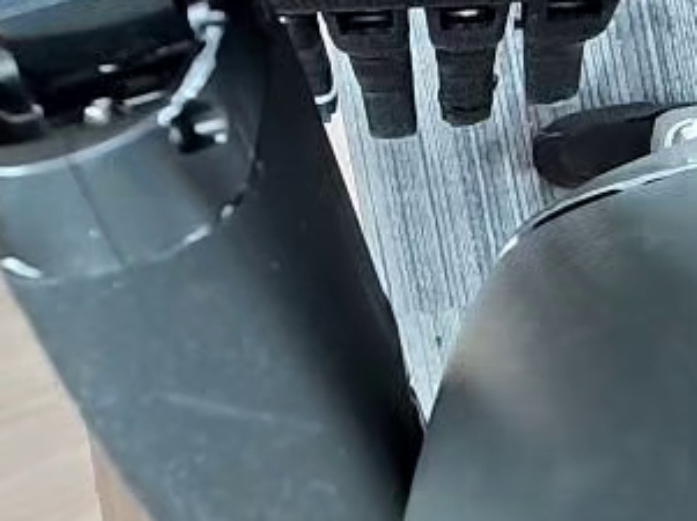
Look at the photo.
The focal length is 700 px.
the surface at column 593, row 309 depth (from camera) - 9.4 centimetres
closer: the surface at column 695, row 17 or the surface at column 401, row 93 - the surface at column 401, row 93
farther target (the surface at column 123, row 461, the surface at column 387, row 188) - the surface at column 387, row 188
the surface at column 593, row 309–the surface at column 123, row 461 distance - 6.0 centimetres
